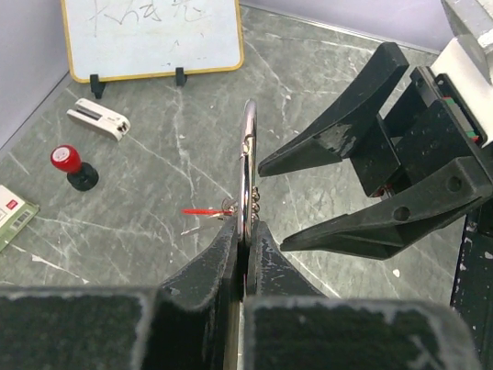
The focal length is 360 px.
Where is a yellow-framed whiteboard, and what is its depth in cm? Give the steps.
Location: (141, 18)
Edge pixels: (64, 22), (239, 10)
Size in pixels = sqrt((239 - 64)^2 + (22 - 10)^2) = 175 px
Actual size ≈ 29.8 cm
Distance from the camera = focal length * actual size / size in pixels = 360 * 29.8 / 175 = 61.3 cm
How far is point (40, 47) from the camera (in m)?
0.618
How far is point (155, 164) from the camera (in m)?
0.567
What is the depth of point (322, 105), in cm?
61.6
